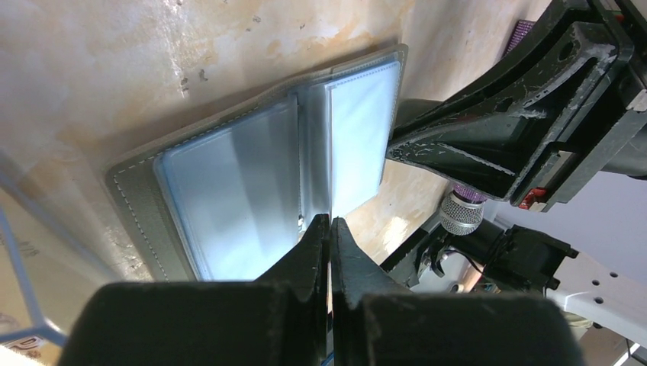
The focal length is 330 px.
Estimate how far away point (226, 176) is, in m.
0.134
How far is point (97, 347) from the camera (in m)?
0.029
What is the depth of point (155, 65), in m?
0.101
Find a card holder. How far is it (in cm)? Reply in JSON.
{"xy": [221, 188], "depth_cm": 13.5}
